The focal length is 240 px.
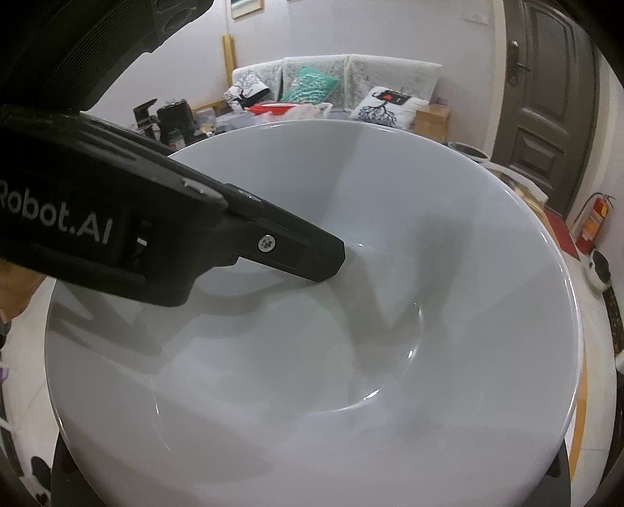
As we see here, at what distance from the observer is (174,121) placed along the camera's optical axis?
603 mm

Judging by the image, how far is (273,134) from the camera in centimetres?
8.1

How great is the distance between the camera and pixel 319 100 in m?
1.38

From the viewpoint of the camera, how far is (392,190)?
87 mm

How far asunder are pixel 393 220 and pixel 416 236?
0.01 m

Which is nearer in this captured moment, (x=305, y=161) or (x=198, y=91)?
(x=305, y=161)

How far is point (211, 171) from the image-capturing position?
0.08 metres

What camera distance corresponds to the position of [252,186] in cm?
9.0

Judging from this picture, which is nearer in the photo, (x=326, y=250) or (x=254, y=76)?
(x=326, y=250)

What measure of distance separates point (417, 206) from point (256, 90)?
6.980 feet

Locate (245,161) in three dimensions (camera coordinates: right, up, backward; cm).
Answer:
(-2.5, 4.0, -8.4)

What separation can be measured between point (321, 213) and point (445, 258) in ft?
0.17

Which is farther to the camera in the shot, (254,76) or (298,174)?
(254,76)

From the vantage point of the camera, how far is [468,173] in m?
0.06

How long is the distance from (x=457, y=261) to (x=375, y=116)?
1.42 m

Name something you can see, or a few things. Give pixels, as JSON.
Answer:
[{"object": "bowl", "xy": [351, 351]}]

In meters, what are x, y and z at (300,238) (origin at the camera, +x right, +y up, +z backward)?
(-0.003, 0.008, -0.073)

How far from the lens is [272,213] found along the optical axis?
63mm
